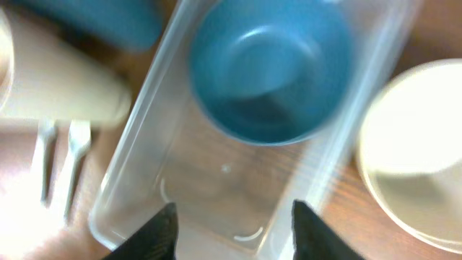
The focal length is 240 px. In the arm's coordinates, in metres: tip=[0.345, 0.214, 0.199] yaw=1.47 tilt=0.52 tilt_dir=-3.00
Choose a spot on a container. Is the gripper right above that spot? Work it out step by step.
Container: at (233, 183)
Where the gripper would land: (251, 168)
Error right in the image ≈ -0.022 m
Error up in the image ≈ -0.019 m
Image right, in the arm's axes = (cos(yaw), sin(yaw)) = (cos(1.47), sin(1.47)) = (0.101, 0.995)
Image up, in the arm's axes = (-sin(yaw), cos(yaw)) = (-0.995, 0.101)
Move = error right * image right + error up * image up = -0.022 * (0.101, 0.995) + (-0.019) * (-0.995, 0.101) = (0.017, -0.024) m
New position = tip + move = (0.345, 0.214) + (0.017, -0.024) = (0.362, 0.190) m
Distance to move = sqrt(0.017^2 + (-0.024)^2) = 0.029 m
Lined up (within 0.02 m)? 0.029 >= 0.02, so no
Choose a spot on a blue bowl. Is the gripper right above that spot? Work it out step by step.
Blue bowl: at (271, 48)
Where the gripper would land: (251, 168)
Error right in the image ≈ 0.027 m
Error up in the image ≈ 0.153 m
Image right, in the arm's axes = (cos(yaw), sin(yaw)) = (cos(1.47), sin(1.47)) = (0.101, 0.995)
Image up, in the arm's axes = (-sin(yaw), cos(yaw)) = (-0.995, 0.101)
Move = error right * image right + error up * image up = 0.027 * (0.101, 0.995) + 0.153 * (-0.995, 0.101) = (-0.150, 0.042) m
New position = tip + move = (0.345, 0.214) + (-0.150, 0.042) = (0.195, 0.256) m
Distance to move = sqrt((-0.150)^2 + 0.042^2) = 0.156 m
Lined up (within 0.02 m)? 0.156 >= 0.02, so no
